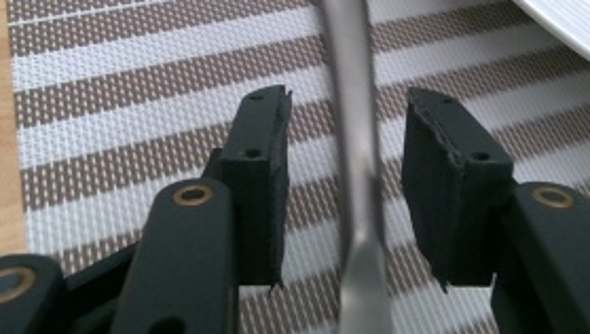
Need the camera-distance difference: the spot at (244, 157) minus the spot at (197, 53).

around -5.6 cm

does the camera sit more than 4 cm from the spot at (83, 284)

yes

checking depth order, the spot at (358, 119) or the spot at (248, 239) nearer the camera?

the spot at (248, 239)

